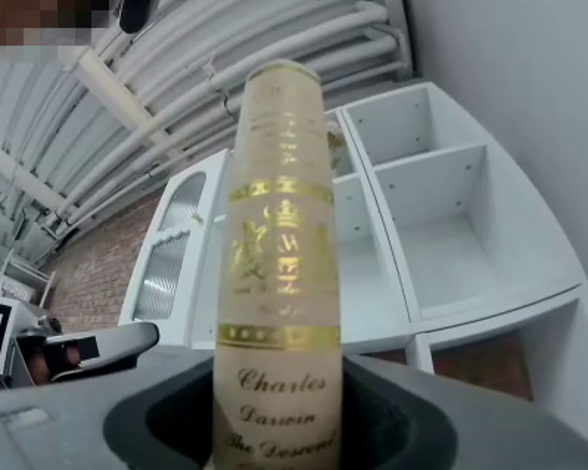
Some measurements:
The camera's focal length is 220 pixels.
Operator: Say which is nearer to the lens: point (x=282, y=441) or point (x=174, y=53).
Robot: point (x=282, y=441)
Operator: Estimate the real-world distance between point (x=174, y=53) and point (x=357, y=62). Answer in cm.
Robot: 134.7
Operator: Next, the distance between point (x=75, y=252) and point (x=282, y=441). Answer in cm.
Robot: 349.4
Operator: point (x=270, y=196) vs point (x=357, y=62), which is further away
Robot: point (x=357, y=62)
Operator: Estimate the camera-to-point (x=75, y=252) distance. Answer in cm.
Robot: 214.1
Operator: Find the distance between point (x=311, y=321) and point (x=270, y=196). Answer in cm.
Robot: 5.3
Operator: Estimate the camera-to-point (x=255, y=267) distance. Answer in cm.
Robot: 8.2
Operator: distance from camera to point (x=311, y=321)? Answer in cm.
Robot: 7.9
